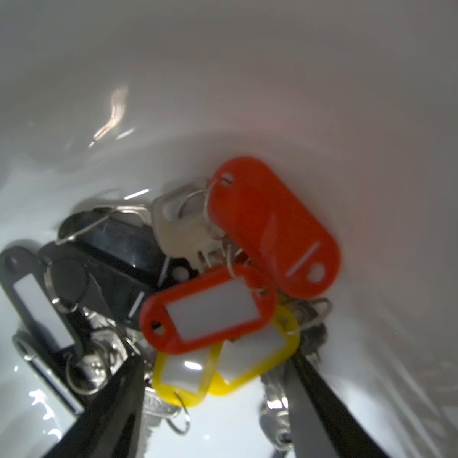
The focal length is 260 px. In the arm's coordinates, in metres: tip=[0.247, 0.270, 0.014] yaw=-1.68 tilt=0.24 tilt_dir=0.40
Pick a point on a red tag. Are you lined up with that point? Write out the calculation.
Red tag: pixel (204, 312)
Going straight down, the gripper lands at: (205, 371)
Offset right in the picture ≈ 0.002 m
Offset up in the picture ≈ 0.030 m
Picture right, in the arm's axes = (cos(yaw), sin(yaw)) = (cos(-1.68), sin(-1.68)) = (-0.109, -0.994)
Picture up, in the arm's axes = (-sin(yaw), cos(yaw)) = (0.994, -0.109)
Move = offset right × picture right + offset up × picture up = 0.002 × (-0.109, -0.994) + 0.030 × (0.994, -0.109) = (0.030, -0.005) m
Target = tip + move = (0.247, 0.270) + (0.030, -0.005) = (0.277, 0.265) m
Distance to move = √(0.030² + (-0.005)²) = 0.030 m
Lined up (within 0.02 m)? 0.030 ≥ 0.02, so no
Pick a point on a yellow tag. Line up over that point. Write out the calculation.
Yellow tag: pixel (250, 355)
Going straight down, the gripper lands at: (205, 371)
Offset right in the picture ≈ 0.015 m
Offset up in the picture ≈ 0.015 m
Picture right, in the arm's axes = (cos(yaw), sin(yaw)) = (cos(-1.68), sin(-1.68)) = (-0.109, -0.994)
Picture up, in the arm's axes = (-sin(yaw), cos(yaw)) = (0.994, -0.109)
Move = offset right × picture right + offset up × picture up = 0.015 × (-0.109, -0.994) + 0.015 × (0.994, -0.109) = (0.013, -0.017) m
Target = tip + move = (0.247, 0.270) + (0.013, -0.017) = (0.260, 0.253) m
Distance to move = √(0.013² + (-0.017)²) = 0.021 m
Already lined up (within 0.02 m)? 0.021 ≥ 0.02, so no
